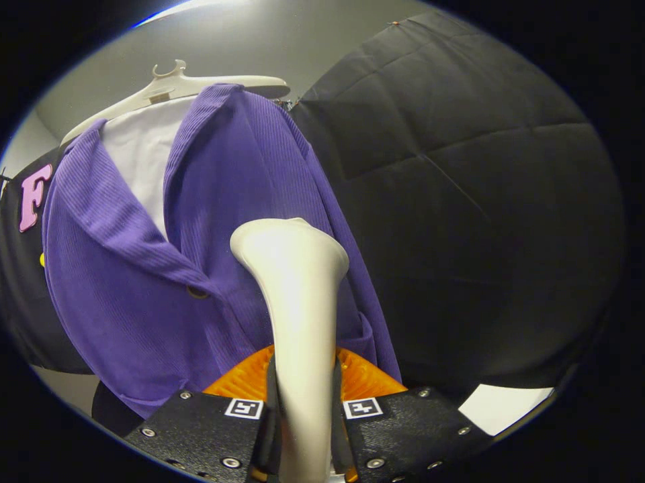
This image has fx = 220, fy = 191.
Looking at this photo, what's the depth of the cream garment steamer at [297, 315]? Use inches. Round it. 4 inches
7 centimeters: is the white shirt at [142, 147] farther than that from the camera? Yes
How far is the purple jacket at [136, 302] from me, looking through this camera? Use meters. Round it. 0.12 meters
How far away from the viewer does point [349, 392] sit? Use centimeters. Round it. 8 centimeters
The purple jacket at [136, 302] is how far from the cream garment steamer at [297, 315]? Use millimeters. 135 millimeters
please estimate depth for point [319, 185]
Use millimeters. 221 millimeters
